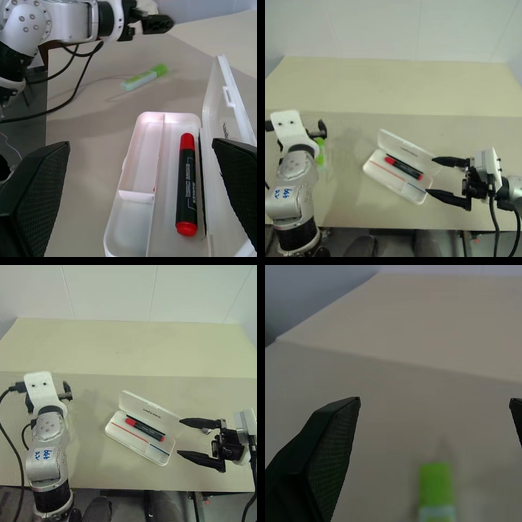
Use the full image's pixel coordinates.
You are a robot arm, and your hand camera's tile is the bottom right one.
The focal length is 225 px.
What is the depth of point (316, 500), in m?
0.060
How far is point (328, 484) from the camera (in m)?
0.067
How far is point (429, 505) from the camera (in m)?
0.158
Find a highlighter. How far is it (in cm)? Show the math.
Location: (437, 493)
Endpoints: (419, 491), (452, 491)
Span in the image = 452 − 419 = 33 px
Actual span ≈ 2.5 cm
Distance = focal length × actual span / span in the image = 225 × 2.5 / 33 = 17.0 cm
